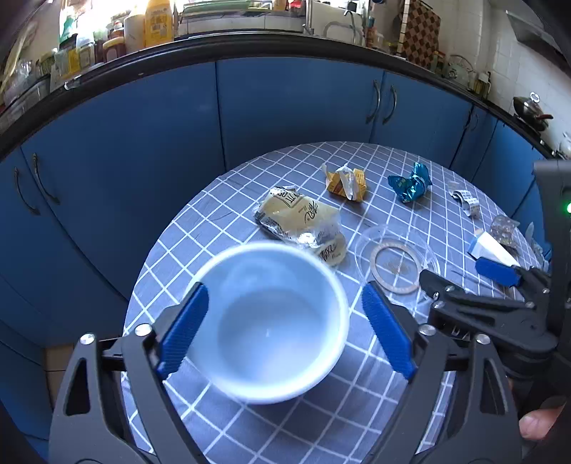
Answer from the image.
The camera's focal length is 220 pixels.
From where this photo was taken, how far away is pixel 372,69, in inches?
14.0 in
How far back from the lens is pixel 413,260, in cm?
18.8 cm
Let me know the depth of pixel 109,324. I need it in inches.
19.2 in
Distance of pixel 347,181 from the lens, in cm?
20.6 cm
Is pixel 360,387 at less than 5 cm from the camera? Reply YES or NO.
NO
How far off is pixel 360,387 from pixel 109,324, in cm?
74.4 cm
